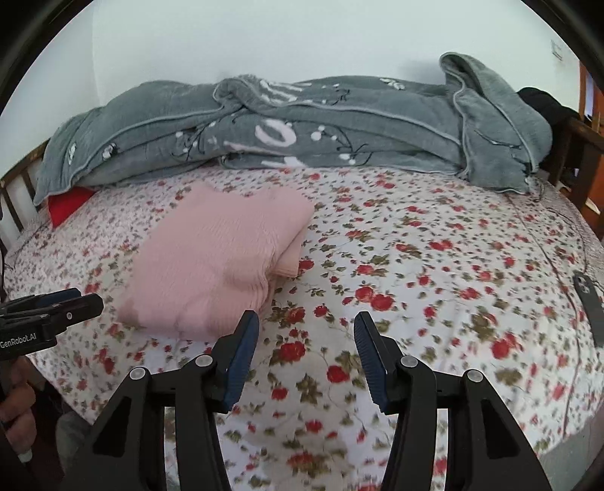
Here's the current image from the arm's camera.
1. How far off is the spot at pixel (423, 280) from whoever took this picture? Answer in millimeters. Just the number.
235
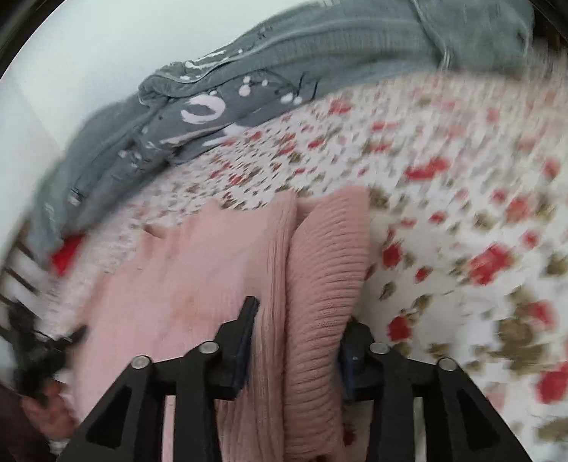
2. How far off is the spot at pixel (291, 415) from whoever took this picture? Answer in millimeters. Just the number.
68
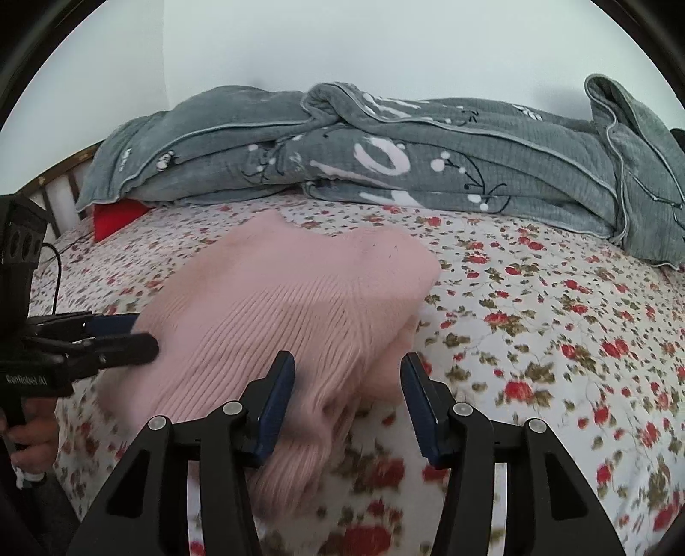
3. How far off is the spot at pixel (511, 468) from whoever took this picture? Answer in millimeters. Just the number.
58
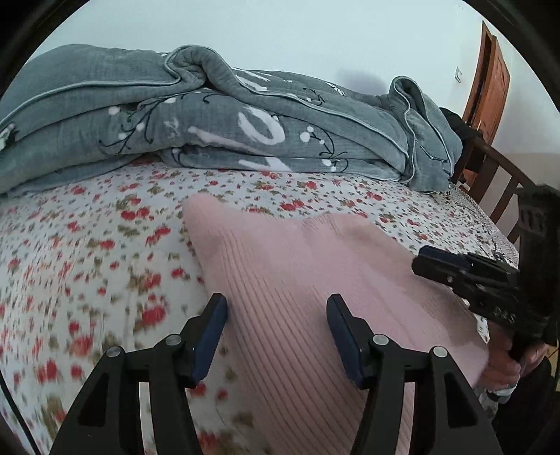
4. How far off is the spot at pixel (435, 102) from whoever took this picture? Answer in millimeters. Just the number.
756
